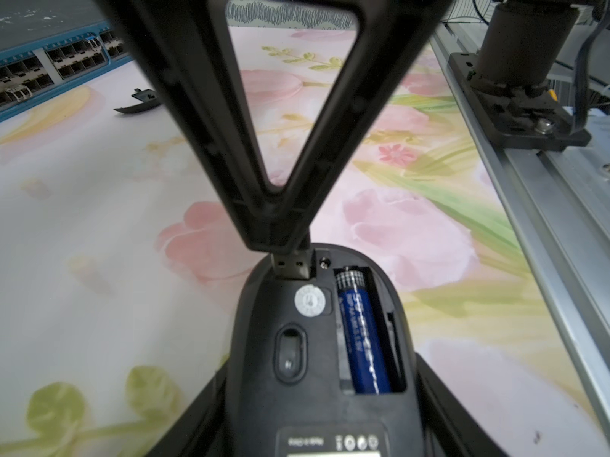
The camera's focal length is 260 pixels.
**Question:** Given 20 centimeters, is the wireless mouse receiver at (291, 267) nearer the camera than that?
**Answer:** yes

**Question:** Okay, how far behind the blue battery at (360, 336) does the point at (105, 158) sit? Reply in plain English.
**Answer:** 13 centimeters.

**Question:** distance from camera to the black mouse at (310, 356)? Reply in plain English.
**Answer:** Somewhere near 7 centimeters.

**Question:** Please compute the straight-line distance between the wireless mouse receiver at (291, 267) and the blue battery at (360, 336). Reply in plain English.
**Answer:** Close to 3 centimeters.

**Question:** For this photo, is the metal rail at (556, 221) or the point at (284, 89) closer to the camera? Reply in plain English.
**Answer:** The metal rail at (556, 221), it seems.

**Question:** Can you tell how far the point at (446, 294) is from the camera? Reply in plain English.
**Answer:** 12 centimeters from the camera.

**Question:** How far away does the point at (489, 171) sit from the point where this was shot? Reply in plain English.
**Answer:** The depth is 17 centimeters.

